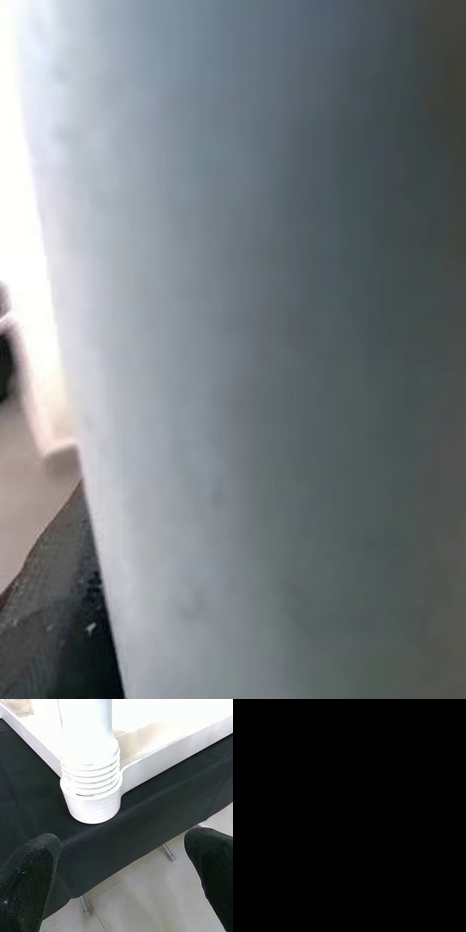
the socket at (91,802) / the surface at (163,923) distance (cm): 80.4
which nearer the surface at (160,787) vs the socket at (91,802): socket at (91,802)
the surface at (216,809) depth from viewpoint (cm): 35.2
